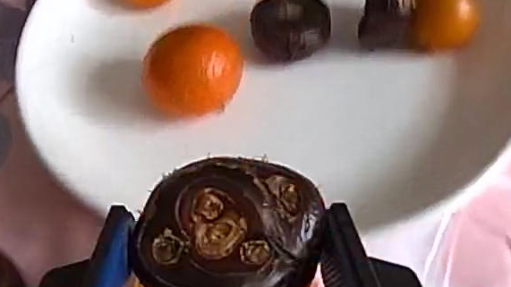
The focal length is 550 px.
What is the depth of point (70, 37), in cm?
29.0
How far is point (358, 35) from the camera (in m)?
0.278
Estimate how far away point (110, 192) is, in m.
0.214
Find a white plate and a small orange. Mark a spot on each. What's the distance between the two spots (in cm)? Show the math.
White plate: at (396, 132), depth: about 23.7 cm
Small orange: at (192, 68), depth: about 23.0 cm
Gap in the image plane: about 9.4 cm
Depth gap = 23.7 - 23.0 = 0.7 cm
Distance = sqrt(gap in the image plane^2 + depth gap^2) = sqrt(9.4^2 + 0.7^2) = 9.4 cm
